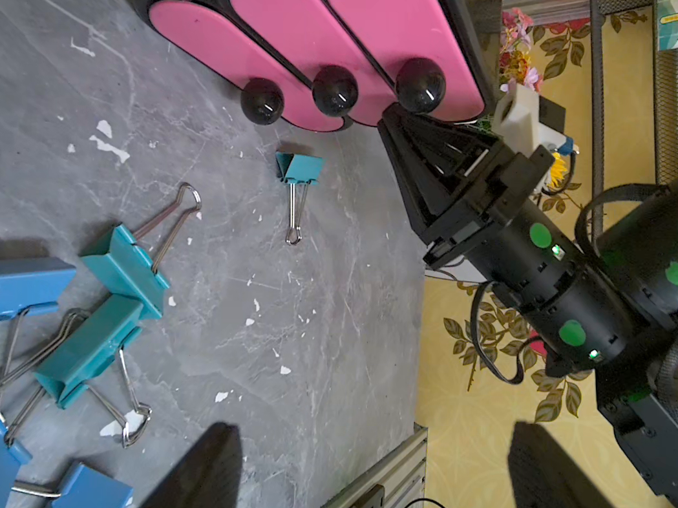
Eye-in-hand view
How wide is the top knob, so I know how far to open the claw (mm)? A rough figure will do. 30
